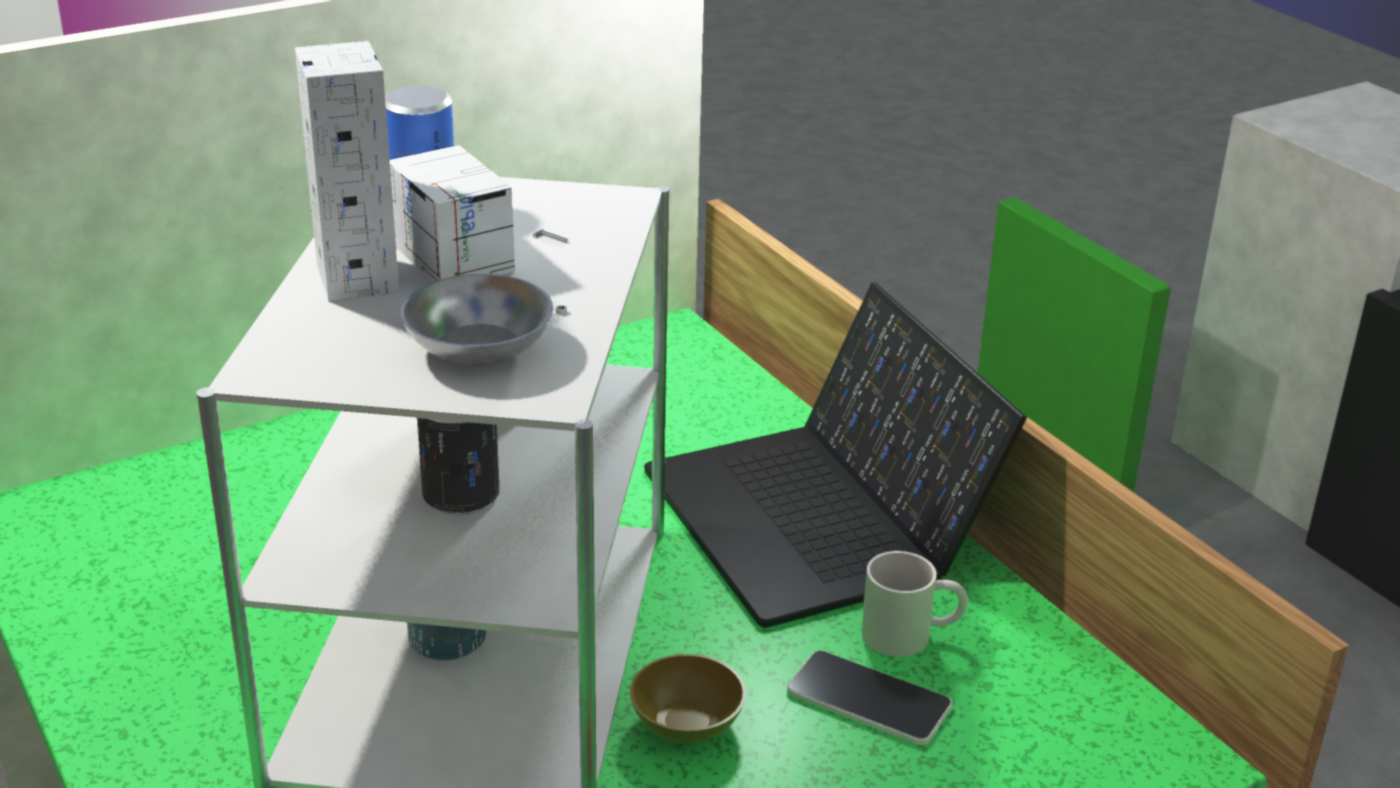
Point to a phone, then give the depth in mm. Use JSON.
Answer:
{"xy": [870, 697], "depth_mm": 1783}

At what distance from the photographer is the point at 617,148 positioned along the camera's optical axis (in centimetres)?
230.9

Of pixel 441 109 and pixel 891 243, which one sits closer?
pixel 441 109

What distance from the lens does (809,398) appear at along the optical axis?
234.8 centimetres

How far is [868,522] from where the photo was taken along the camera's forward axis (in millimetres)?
2036

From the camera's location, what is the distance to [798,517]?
2042 millimetres

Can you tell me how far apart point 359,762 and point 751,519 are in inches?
22.08

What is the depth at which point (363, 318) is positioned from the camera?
1556 millimetres

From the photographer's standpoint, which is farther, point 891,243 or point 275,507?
point 891,243

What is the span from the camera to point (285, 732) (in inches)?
67.72

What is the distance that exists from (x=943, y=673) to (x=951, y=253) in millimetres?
3054

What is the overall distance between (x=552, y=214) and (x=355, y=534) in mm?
370

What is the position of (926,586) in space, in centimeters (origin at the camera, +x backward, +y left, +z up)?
(-181.9, -23.4, -19.8)

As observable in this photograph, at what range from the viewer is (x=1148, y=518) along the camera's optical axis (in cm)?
182.0

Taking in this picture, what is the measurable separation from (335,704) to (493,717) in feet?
0.523

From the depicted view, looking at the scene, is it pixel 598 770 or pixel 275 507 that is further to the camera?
pixel 275 507

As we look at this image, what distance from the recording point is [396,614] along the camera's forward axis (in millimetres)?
1541

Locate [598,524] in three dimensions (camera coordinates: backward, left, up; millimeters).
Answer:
(-1664, 96, -123)
